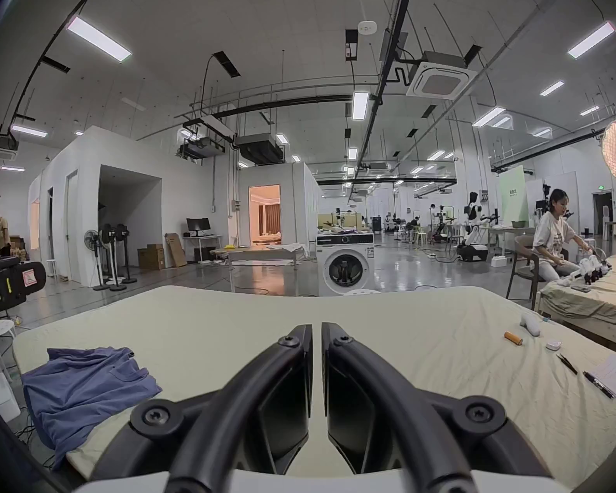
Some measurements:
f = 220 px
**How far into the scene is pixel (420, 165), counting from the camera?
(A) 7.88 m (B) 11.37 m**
(A) 7.88 m

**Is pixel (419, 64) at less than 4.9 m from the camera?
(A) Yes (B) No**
(A) Yes

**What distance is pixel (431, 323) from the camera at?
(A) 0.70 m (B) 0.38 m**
(A) 0.70 m

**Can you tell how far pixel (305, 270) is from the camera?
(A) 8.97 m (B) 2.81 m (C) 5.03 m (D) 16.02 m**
(C) 5.03 m

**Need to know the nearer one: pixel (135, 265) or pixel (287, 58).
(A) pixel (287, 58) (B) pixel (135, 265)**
(A) pixel (287, 58)

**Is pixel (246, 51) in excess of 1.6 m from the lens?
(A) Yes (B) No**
(A) Yes

